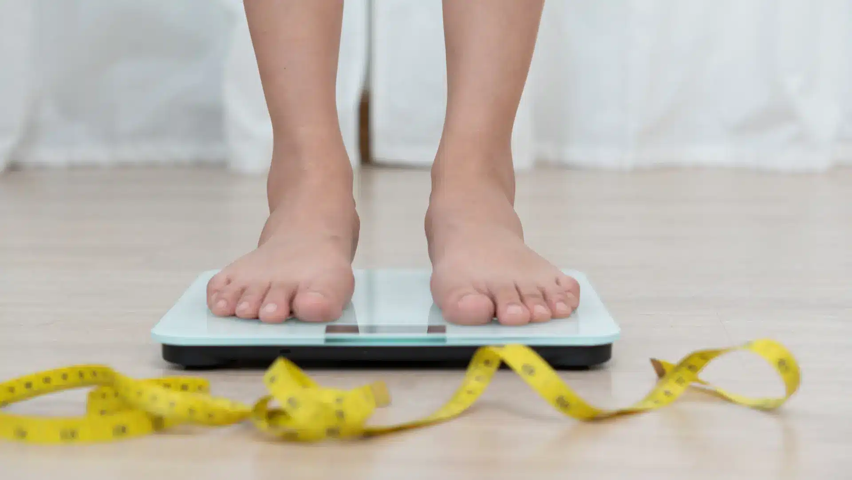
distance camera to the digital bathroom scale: 997 millimeters
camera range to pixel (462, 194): 1139 millimeters
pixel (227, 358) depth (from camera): 995 millimeters
